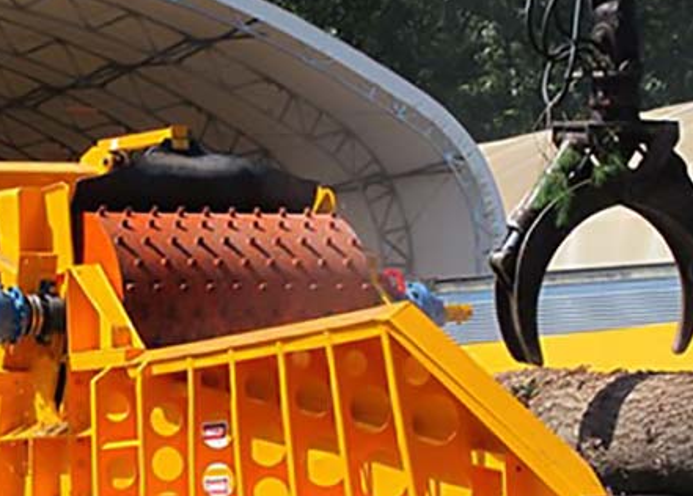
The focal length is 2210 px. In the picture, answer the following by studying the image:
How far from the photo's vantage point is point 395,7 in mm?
50492

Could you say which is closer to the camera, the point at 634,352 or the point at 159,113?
the point at 634,352

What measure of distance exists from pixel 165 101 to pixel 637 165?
17.2 meters

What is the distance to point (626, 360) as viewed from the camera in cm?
1009

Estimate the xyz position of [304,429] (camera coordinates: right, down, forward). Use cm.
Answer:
(-16, 70, 848)

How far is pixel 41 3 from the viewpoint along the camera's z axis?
2311 cm

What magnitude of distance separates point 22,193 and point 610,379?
3288mm

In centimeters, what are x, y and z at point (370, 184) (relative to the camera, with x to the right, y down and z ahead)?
(26, -70, 2431)

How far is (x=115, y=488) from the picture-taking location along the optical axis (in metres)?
9.60

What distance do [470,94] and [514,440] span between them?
43.8 m

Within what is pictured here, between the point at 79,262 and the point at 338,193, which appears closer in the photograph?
the point at 79,262

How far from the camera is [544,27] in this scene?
7949mm

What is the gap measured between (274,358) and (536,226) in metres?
1.33

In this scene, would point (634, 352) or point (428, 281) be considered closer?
point (634, 352)

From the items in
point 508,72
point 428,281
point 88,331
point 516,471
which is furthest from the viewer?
point 508,72

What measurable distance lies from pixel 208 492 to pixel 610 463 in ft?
6.11

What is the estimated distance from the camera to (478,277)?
2236 cm

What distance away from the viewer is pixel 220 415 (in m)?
8.92

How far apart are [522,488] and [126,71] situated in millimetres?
17011

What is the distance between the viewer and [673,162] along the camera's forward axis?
7951 millimetres

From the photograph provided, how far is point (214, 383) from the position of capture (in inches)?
354

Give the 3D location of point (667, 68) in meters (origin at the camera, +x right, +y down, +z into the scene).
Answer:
(7.41, -4.17, 51.91)

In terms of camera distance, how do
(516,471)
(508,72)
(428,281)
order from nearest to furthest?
(516,471) → (428,281) → (508,72)
